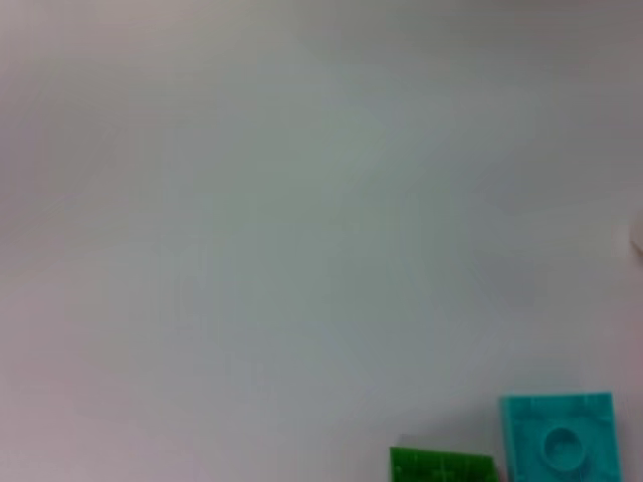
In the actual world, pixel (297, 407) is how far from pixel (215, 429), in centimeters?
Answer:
2.8 centimeters
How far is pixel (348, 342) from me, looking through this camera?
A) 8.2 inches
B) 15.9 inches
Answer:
A) 8.2 inches
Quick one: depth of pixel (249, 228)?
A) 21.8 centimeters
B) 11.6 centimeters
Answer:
A) 21.8 centimeters
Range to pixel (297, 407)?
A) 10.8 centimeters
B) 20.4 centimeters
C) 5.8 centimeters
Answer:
B) 20.4 centimeters
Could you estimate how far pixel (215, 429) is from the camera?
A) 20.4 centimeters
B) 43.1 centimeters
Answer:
A) 20.4 centimeters
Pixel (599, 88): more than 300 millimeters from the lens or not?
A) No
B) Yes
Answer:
A) No
